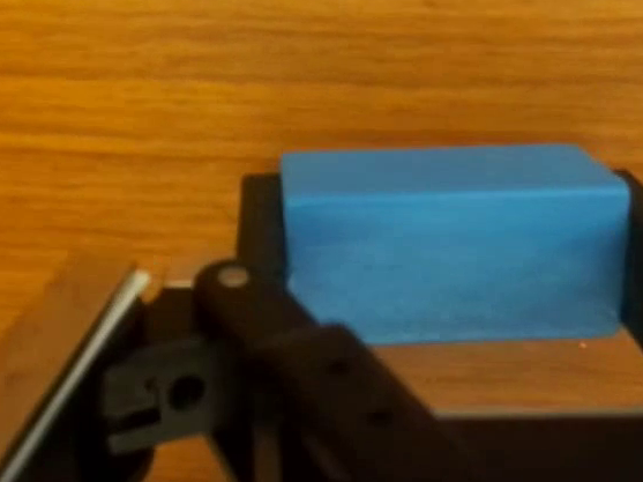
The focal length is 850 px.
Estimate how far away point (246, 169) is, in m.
0.195
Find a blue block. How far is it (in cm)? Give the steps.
Pixel: (453, 243)
Opposite edges: (454, 148), (460, 340)
Size in the image = sqrt((460 - 454)^2 + (340 - 148)^2) = 192 px
Actual size ≈ 3.6 cm
Distance = focal length * actual size / size in the image = 850 * 3.6 / 192 = 15.9 cm
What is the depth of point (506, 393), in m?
0.196
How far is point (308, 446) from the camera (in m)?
0.087
